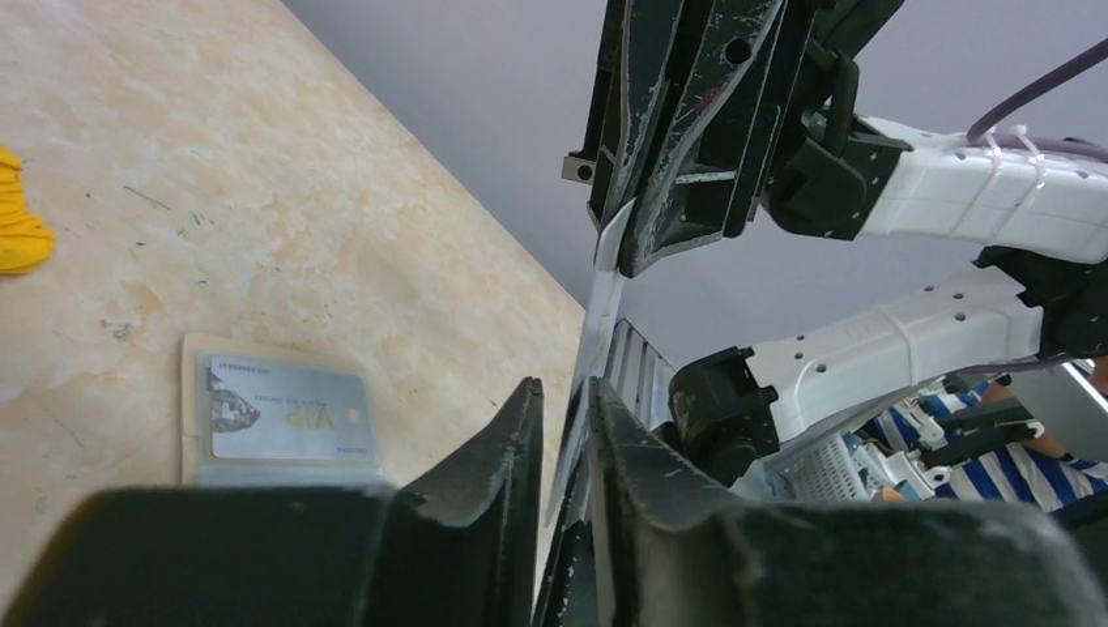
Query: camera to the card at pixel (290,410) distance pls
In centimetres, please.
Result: 29.7 cm
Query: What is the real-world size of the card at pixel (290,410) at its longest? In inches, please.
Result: 3.3 in
